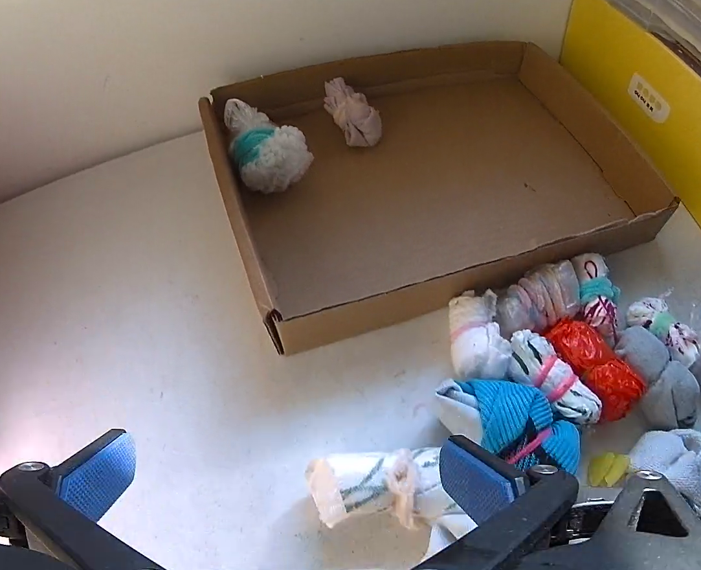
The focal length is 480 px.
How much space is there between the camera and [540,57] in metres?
0.390

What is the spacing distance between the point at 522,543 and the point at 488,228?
0.292 m

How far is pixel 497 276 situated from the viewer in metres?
0.288

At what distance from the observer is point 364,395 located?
0.272 meters

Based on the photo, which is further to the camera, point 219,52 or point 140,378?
point 219,52

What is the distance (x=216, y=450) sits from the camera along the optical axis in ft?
0.829

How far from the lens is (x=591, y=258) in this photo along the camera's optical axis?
296 millimetres

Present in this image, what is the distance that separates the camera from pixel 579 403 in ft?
0.770

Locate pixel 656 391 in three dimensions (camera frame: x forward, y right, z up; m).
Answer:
(0.246, 0.189, -0.059)

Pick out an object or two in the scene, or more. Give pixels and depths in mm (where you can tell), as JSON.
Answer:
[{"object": "shallow cardboard tray", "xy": [582, 243], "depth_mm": 299}, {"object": "teal band", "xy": [246, 146]}]

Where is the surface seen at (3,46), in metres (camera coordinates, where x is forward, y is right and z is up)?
(0.276, -0.268, 0.203)

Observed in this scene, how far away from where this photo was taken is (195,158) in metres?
0.378

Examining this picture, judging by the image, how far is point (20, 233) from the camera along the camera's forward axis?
33.7 cm

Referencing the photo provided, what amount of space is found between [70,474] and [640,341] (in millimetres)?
295

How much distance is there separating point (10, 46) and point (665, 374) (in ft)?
1.716

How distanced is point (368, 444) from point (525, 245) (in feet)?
0.596

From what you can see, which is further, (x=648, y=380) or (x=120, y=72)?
(x=120, y=72)
